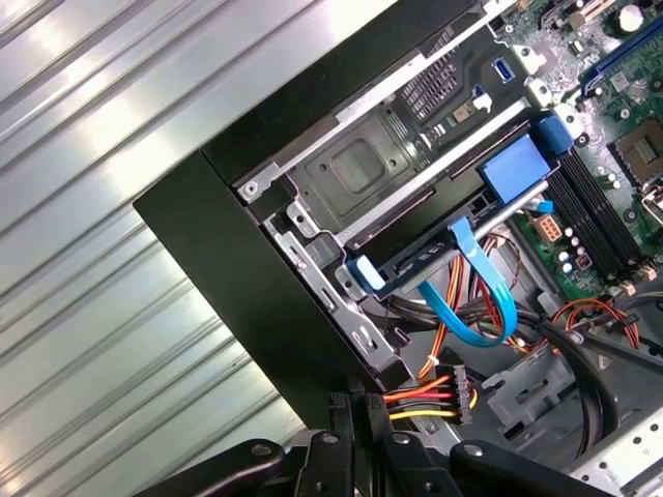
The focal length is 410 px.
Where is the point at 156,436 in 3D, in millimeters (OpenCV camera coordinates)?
(-149, 156, 346)

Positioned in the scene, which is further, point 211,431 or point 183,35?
point 211,431

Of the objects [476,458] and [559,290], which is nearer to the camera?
[476,458]

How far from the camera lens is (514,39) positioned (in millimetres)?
319

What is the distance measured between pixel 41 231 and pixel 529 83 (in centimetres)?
36.3

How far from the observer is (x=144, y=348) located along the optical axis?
0.342m

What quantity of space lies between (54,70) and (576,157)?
42.0 cm

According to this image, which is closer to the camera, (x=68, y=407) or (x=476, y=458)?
(x=476, y=458)

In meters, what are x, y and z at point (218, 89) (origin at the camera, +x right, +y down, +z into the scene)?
(-0.092, -0.134, 0.331)

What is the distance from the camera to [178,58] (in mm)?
327

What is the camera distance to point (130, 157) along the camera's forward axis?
1.087 feet

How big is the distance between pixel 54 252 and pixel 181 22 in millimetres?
214

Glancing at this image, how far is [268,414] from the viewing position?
13.76 inches

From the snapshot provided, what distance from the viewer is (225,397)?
1.139 feet

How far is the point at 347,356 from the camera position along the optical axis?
0.171m

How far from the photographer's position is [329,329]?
169 millimetres

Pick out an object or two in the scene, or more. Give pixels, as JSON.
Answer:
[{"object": "glossy light-blue ribbon cable", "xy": [506, 307]}]

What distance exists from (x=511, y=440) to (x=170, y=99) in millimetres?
398
